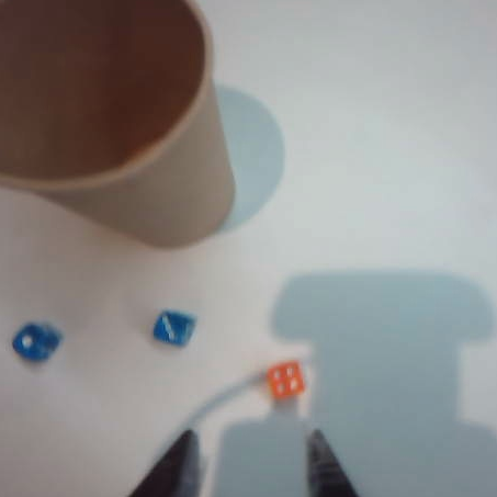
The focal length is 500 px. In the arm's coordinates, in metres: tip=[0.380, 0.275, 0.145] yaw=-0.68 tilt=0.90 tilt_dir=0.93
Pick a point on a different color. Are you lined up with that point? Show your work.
Different color: at (286, 382)
Spot straight below the gripper: (293, 424)
Offset right in the picture ≈ -0.003 m
Offset up in the picture ≈ 0.015 m
Picture right, in the arm's axes = (cos(yaw), sin(yaw)) = (cos(-0.68), sin(-0.68)) = (0.778, -0.629)
Picture up, in the arm's axes = (-sin(yaw), cos(yaw)) = (0.629, 0.778)
Move = offset right * picture right + offset up * picture up = -0.003 * (0.778, -0.629) + 0.015 * (0.629, 0.778) = (0.007, 0.014) m
Target = tip + move = (0.380, 0.275) + (0.007, 0.014) = (0.387, 0.289) m
Distance to move = sqrt(0.007^2 + 0.014^2) = 0.016 m
Lined up (within 0.02 m)? 0.016 < 0.02, so yes
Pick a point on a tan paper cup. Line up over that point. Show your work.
Tan paper cup: at (97, 116)
Spot straight below the gripper: (293, 424)
Offset right in the picture ≈ -0.077 m
Offset up in the picture ≈ 0.111 m
Picture right, in the arm's axes = (cos(yaw), sin(yaw)) = (cos(-0.68), sin(-0.68)) = (0.778, -0.629)
Picture up, in the arm's axes = (-sin(yaw), cos(yaw)) = (0.629, 0.778)
Move = offset right * picture right + offset up * picture up = -0.077 * (0.778, -0.629) + 0.111 * (0.629, 0.778) = (0.010, 0.135) m
Target = tip + move = (0.380, 0.275) + (0.010, 0.135) = (0.390, 0.410) m
Distance to move = sqrt(0.010^2 + 0.135^2) = 0.135 m
Already lined up (within 0.02 m)? 0.135 >= 0.02, so no
